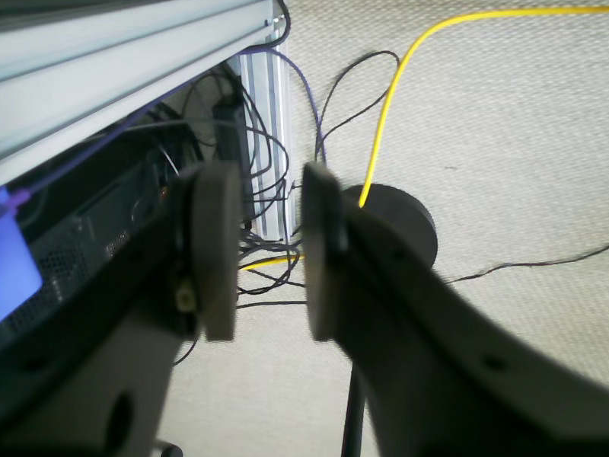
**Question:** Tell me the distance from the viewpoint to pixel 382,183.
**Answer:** Approximately 70.4 cm

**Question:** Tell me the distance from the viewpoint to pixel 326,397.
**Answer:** Approximately 102.8 cm

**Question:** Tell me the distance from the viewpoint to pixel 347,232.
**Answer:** Approximately 9.1 cm

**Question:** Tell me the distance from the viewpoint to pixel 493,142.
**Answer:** Approximately 63.7 cm

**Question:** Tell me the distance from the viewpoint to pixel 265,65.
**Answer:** Approximately 59.9 cm

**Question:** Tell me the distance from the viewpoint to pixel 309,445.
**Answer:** Approximately 113.6 cm

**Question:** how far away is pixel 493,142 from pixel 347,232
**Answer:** Approximately 62.1 cm

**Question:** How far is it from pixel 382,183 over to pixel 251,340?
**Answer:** Approximately 50.0 cm

